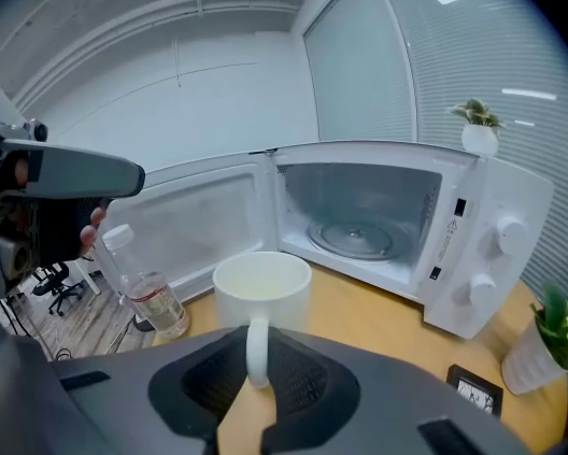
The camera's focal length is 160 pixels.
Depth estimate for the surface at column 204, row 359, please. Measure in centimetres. 5.4 cm, roughly.
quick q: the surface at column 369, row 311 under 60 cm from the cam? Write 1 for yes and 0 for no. 1
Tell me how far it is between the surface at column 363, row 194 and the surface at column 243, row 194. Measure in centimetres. It's about 37.8 cm.
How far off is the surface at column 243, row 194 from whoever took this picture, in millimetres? Around 312 mm.
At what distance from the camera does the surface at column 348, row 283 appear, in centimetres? Somewhere near 31.2 cm.
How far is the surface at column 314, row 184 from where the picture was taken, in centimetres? Estimated at 49.4 cm.
